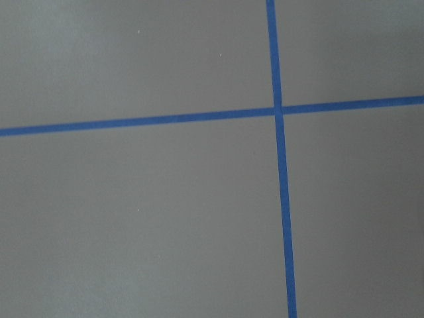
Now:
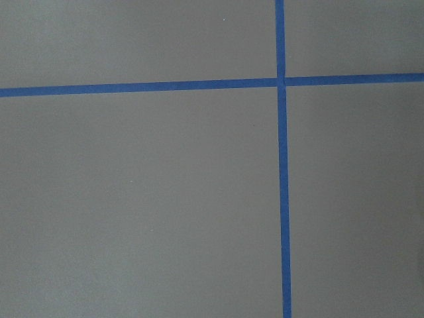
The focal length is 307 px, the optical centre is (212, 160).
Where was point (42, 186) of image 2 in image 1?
[54, 219]
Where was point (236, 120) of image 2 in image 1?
[236, 149]
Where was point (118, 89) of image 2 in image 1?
[123, 124]
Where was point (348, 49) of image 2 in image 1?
[341, 76]
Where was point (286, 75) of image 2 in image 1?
[283, 104]
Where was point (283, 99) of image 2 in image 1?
[281, 127]
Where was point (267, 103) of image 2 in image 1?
[266, 132]
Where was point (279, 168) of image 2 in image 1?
[280, 194]
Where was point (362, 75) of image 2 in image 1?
[357, 101]
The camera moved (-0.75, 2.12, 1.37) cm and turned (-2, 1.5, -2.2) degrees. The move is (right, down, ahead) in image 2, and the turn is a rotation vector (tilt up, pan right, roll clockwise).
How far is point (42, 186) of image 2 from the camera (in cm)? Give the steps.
Same point in image 1: (54, 219)
Lens distortion: small
Without the rotation = (54, 219) rotated by (2, -1.5, 2.2) degrees = (43, 202)
Disparity in y = 202 - 186 = 16 px
Pixels from centre = 202 - 160 = 42 px
Depth = (focal length · move down - pixels from centre · move ahead) / disparity = (307 · 2.12 - 42 · 1.37) / 16 = (650.84 - 57.54) / 16 = 593.3 / 16 = 37.1 cm
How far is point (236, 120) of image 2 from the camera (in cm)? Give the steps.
Same point in image 1: (236, 149)
Lens distortion: small
Without the rotation = (236, 149) rotated by (2, -1.5, 2.2) degrees = (229, 139)
Disparity in y = 139 - 120 = 19 px
Pixels from centre = 139 - 160 = -21 px
Depth = (focal length · move down - pixels from centre · move ahead) / disparity = (307 · 2.12 - (-21) · 1.37) / 19 = (650.84 - (-28.77)) / 19 = 679.61 / 19 = 35.8 cm
